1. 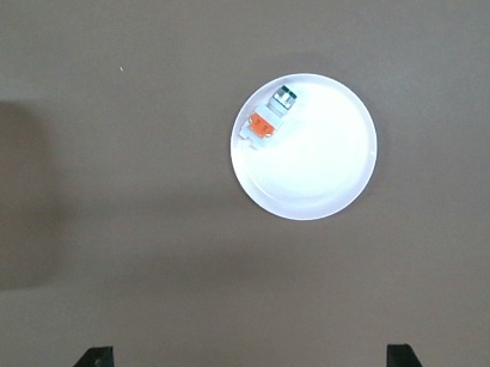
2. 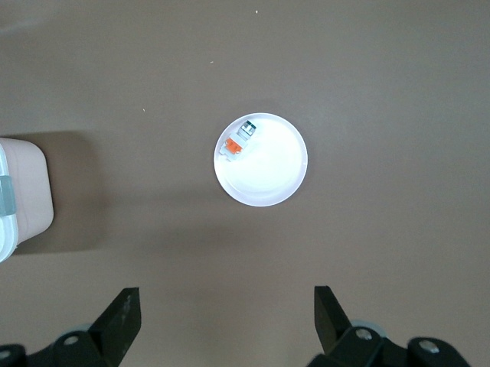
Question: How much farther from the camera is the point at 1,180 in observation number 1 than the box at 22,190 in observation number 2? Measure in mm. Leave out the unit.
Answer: 130

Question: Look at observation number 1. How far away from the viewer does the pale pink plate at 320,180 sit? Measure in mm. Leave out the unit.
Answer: 595

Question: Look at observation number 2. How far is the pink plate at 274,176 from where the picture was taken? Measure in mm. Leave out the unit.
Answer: 600

